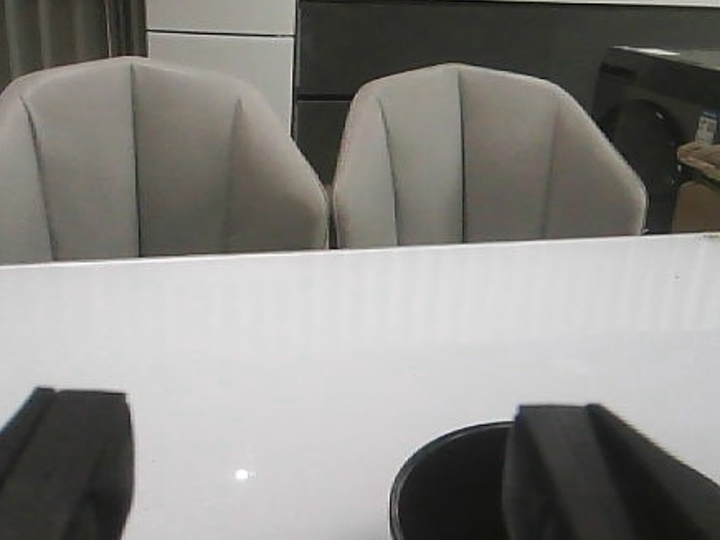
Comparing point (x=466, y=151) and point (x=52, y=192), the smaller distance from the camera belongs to point (x=52, y=192).
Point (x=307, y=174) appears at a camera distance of 1.12 m.
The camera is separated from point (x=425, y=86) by 1.26 m.
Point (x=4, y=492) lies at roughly 0.08 m from the camera.
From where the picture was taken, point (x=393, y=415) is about 0.61 m away.
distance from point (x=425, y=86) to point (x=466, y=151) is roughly 0.12 m
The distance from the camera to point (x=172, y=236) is 1.16 m.
